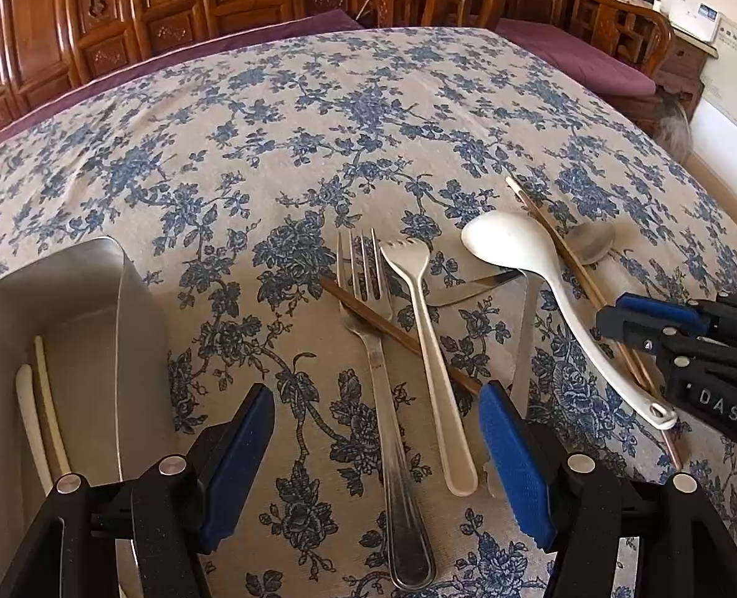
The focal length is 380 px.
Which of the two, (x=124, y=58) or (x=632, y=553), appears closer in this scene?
(x=632, y=553)

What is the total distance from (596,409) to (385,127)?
0.27m

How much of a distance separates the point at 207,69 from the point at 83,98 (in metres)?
0.64

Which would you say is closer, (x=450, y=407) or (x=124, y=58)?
(x=450, y=407)

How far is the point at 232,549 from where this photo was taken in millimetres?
130

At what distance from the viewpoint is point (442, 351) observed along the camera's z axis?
18.7 centimetres

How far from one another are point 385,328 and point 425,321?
0.064 feet

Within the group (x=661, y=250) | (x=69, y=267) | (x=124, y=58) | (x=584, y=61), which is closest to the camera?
(x=69, y=267)

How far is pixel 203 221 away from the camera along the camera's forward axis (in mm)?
242

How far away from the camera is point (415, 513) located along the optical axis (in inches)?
5.56

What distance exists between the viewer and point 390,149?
288 millimetres

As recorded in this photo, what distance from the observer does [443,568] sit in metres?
0.13

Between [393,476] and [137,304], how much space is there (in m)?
0.14

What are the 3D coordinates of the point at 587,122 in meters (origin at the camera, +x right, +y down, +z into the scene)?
(0.239, -0.193, 0.338)

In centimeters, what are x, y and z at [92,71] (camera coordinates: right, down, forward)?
(-86.3, -69.8, 79.6)

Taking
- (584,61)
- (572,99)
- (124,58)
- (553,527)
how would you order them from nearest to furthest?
(553,527) → (572,99) → (584,61) → (124,58)

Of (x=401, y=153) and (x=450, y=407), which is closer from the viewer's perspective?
(x=450, y=407)

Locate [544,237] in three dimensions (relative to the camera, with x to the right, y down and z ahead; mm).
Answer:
(101, -35, 202)

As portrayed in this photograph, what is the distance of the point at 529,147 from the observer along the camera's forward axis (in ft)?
0.98

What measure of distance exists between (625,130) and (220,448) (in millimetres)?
487

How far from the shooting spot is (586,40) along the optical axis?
0.99 meters

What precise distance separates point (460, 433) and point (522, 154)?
0.799ft

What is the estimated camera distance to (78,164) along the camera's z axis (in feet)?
0.99
